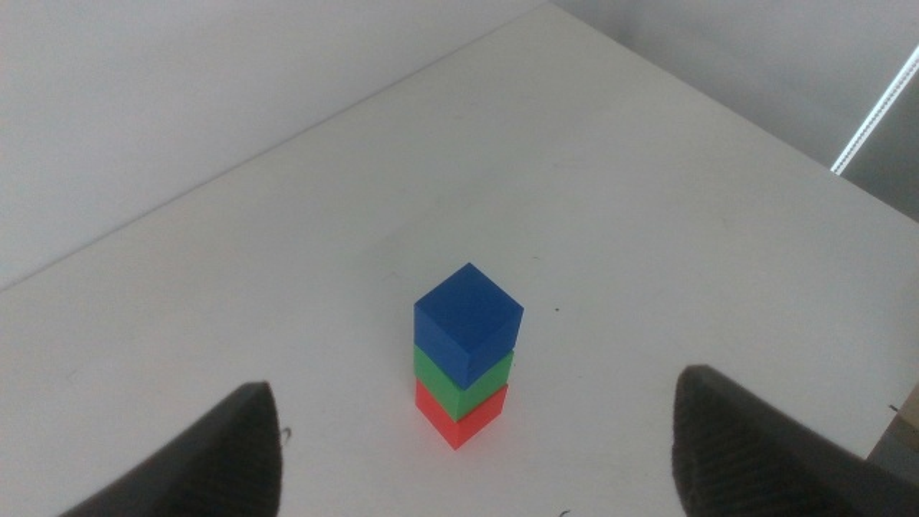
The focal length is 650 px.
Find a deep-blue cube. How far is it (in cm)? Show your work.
Pixel: (467, 313)
Edge pixels: (430, 359), (500, 288)
Size in the image = √((500 − 430)² + (359 − 288)²) = 100 px
Physical size ≈ 6.5 cm
Depth = focal length × physical size ÷ size in the image = 650 × 6.5 ÷ 100 = 42.2 cm
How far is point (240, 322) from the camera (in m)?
0.577
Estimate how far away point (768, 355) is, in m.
0.564
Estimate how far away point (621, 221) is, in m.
0.662
